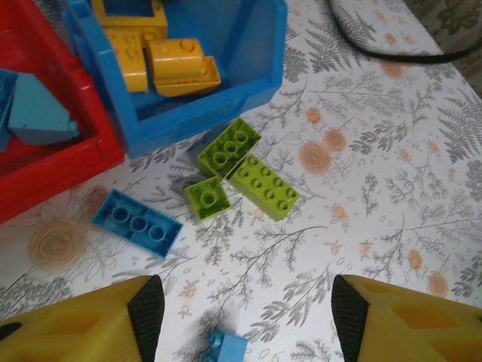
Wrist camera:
> Which side of the blue brick located at x=124, y=216 is the midpoint between the small green brick located at x=253, y=179 and the blue brick located at x=124, y=216, left or right?
right
> Suppose a toss meant for the small green brick located at x=253, y=179 hit the blue brick located at x=124, y=216 instead. Did it go wide to the right or left of the target, as seen by the camera?
left
